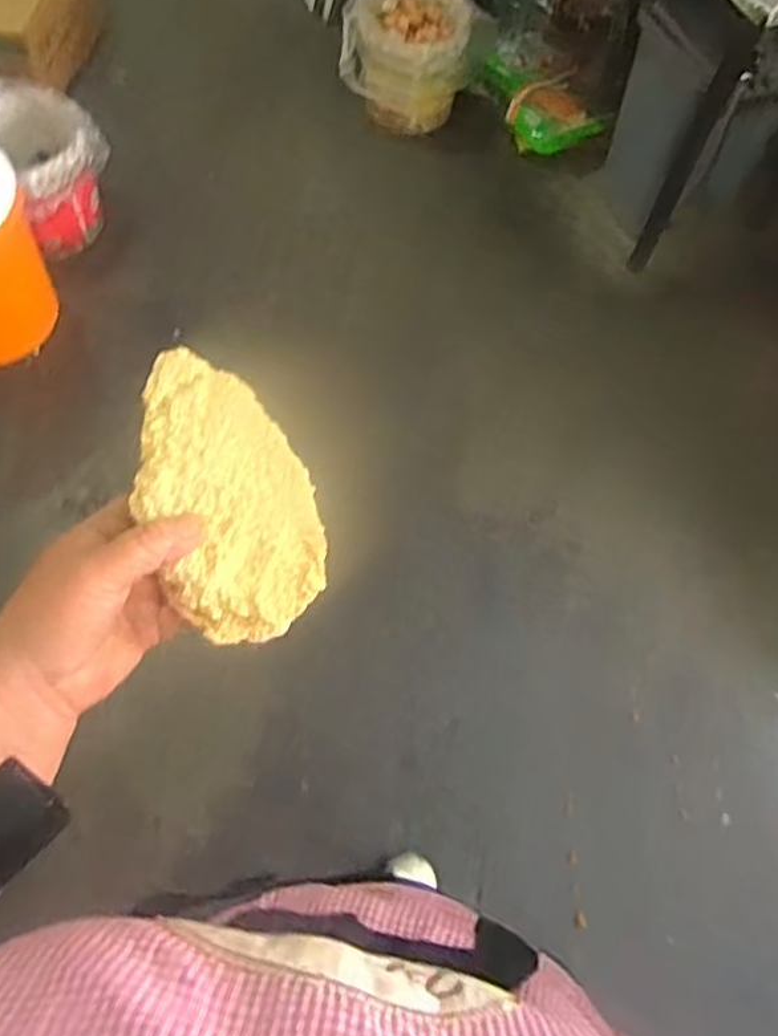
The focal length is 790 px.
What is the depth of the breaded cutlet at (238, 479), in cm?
41.6
